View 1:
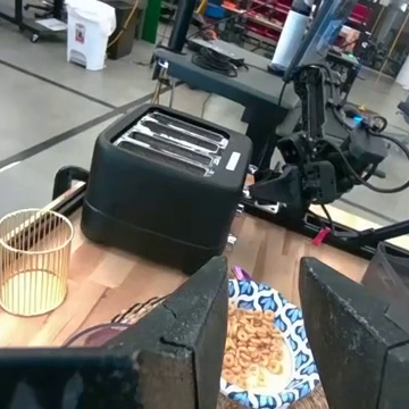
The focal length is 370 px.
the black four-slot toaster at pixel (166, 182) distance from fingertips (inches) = 16.0
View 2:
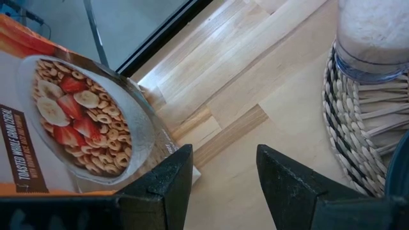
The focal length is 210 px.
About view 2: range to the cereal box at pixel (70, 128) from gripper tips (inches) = 5.4
